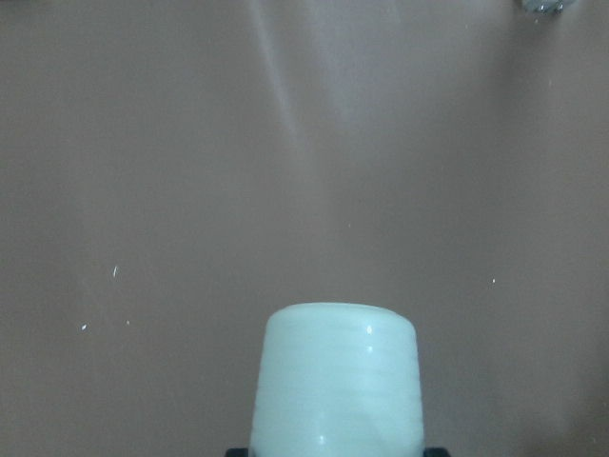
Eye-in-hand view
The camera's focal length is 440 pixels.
Can you estimate how far pixel x=21, y=172 is from pixel x=488, y=208? (in cm)
=> Around 39.5 cm.
Looking at this photo, is pixel x=334, y=271 or pixel x=502, y=373 farther from where the picture was taken?
=> The more distant is pixel x=502, y=373.
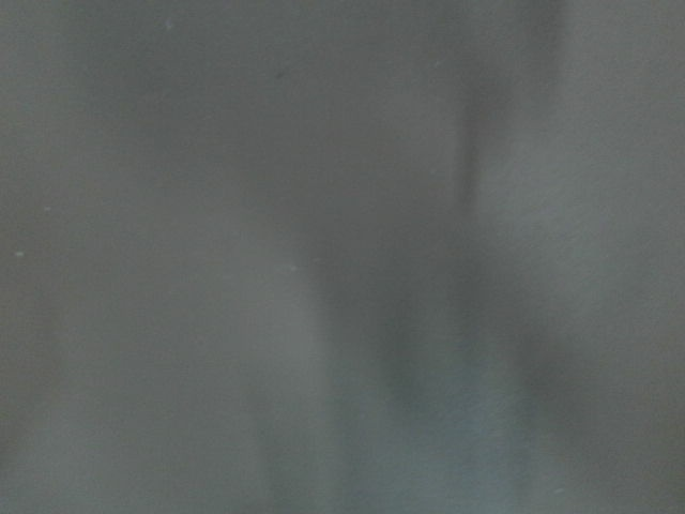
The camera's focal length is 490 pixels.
Can you estimate how far pixel x=620, y=63 is from pixel x=141, y=313? (in cm)
=> Around 26.2 cm.
Looking at this photo, is pixel x=604, y=60 or pixel x=510, y=439 farther from where the picture was taken?
=> The more distant is pixel x=510, y=439.
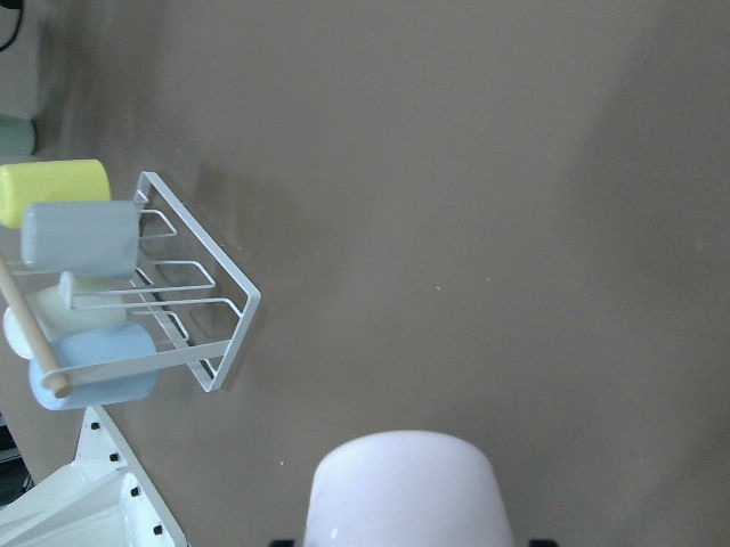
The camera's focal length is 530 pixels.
Can you estimate how far pixel x=291, y=474 is from pixel x=583, y=267? (in cm)
=> Around 33.6 cm.
Looking at this photo, is pixel x=583, y=267 or pixel x=219, y=31 farther from where the picture was taken?
=> The more distant is pixel x=219, y=31.
